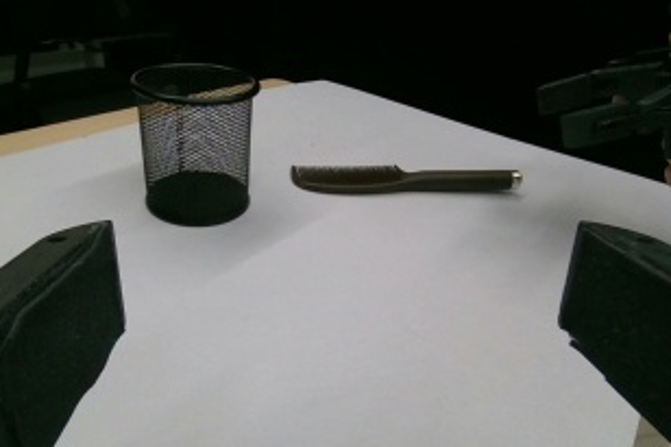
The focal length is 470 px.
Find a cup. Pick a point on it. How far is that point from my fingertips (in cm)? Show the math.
Where the fingertips would meet: at (353, 247), depth ≈ 11.2 cm
Cup: at (208, 134), depth ≈ 32.1 cm
Forward = object depth − fingertip depth = 32.1 − 11.2 = 20.9 cm
Right of the fingertips ≈ -8.0 cm
Down from the fingertips ≈ -7.4 cm
Straight-line distance = √(forward² + right² + down²) = √(20.9² + (-8.0)² + (-7.4)²) = 23.6 cm
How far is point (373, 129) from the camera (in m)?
0.576
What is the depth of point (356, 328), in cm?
28.5
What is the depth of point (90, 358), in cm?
8.2
